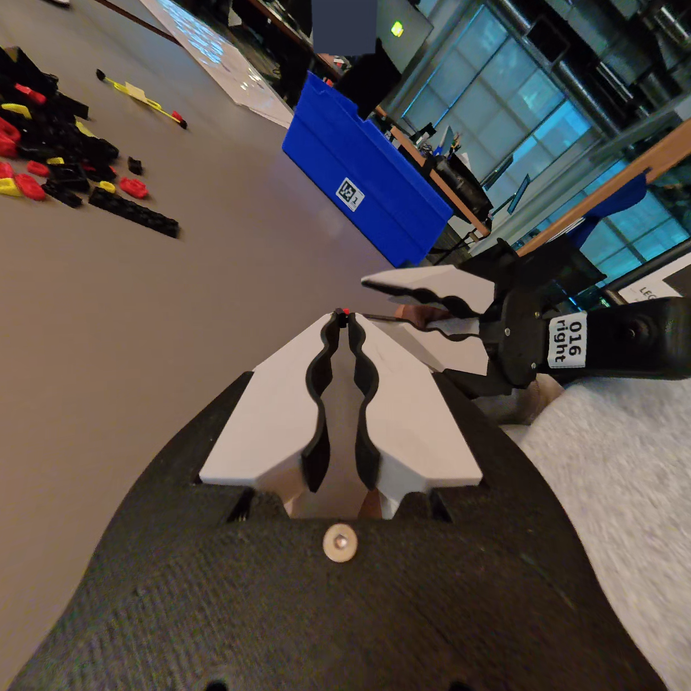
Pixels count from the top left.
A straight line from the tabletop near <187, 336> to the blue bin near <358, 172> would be 0.38 m long.
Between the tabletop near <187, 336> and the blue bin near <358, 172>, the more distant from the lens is the blue bin.
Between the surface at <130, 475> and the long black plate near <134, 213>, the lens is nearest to the surface at <130, 475>.
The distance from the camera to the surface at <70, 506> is 0.10 m.
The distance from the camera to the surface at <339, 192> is 0.45 m.
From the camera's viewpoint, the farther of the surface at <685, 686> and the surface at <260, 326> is the surface at <260, 326>.
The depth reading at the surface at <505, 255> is 2.18 m.
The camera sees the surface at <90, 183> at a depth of 0.19 m.
